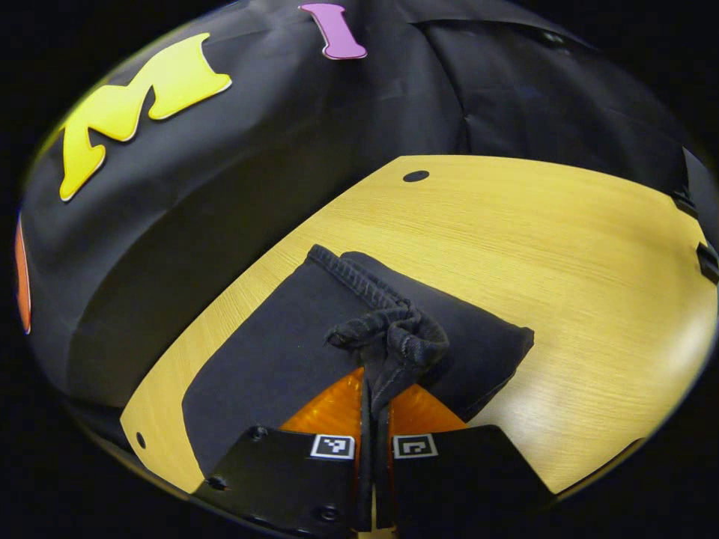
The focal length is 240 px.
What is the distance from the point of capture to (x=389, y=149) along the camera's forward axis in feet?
1.800

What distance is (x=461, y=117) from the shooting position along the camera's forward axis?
0.605 meters

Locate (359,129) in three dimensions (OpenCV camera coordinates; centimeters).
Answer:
(-0.8, -37.0, 47.2)

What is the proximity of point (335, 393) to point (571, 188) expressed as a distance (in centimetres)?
42.7

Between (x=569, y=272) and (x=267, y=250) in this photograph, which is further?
(x=267, y=250)

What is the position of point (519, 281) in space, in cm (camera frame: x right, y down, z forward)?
(15.3, 1.3, 19.4)

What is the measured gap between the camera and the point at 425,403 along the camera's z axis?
0.315 ft

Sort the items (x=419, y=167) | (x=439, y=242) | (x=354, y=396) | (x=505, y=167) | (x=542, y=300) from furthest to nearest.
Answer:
1. (x=419, y=167)
2. (x=505, y=167)
3. (x=439, y=242)
4. (x=542, y=300)
5. (x=354, y=396)

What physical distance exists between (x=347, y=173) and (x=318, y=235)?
0.215 metres

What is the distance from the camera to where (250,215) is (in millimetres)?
400

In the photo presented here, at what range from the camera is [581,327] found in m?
0.132

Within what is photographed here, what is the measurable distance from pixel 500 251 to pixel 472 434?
0.742 feet

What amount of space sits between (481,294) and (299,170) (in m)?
0.412

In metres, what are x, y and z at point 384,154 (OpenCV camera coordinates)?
(0.058, -0.335, 0.547)

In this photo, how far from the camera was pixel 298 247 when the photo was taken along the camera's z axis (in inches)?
15.52

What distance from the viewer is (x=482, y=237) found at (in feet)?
0.842

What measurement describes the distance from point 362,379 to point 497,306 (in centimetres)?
14.2

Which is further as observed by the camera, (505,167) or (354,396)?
(505,167)

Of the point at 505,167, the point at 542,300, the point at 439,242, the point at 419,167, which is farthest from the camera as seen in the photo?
the point at 419,167

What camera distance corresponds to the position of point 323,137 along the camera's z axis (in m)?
0.428

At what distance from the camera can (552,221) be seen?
0.731 feet

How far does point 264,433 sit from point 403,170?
53.3 cm

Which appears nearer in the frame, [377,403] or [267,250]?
[377,403]
